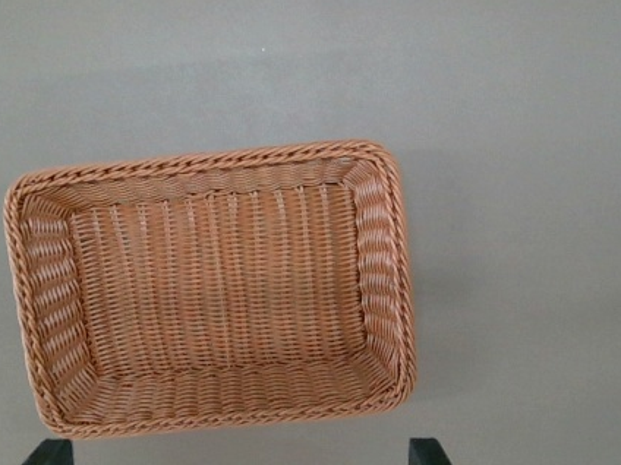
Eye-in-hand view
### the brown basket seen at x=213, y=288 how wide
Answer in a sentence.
Side to side, the width of the brown basket seen at x=213, y=288 is about 24.0 centimeters.

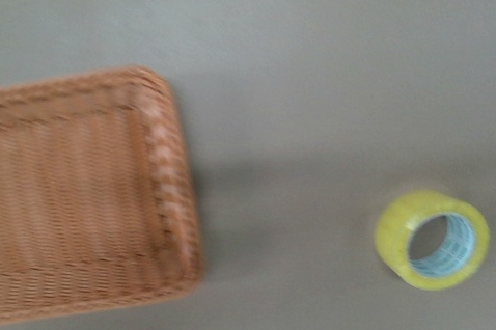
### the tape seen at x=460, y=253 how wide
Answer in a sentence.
Side to side, the width of the tape seen at x=460, y=253 is about 12.6 centimeters.

